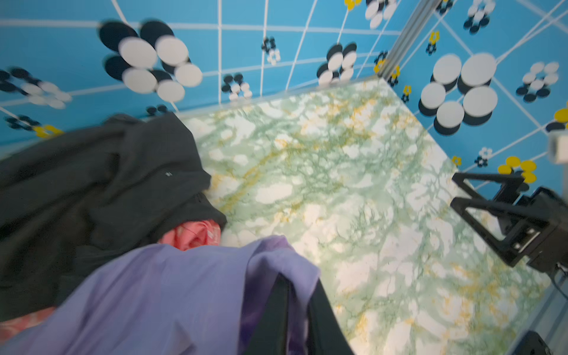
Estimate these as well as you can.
Q: Pick the black garment at [101, 188] as your reference: is the cloth at [194, 234] to the left or to the right in the frame?
A: right
Q: Can you tell me whether moving the gripper 10 inches forward would bring its fingertips beyond the black garment at [101, 188]? Reply YES or NO.
A: YES
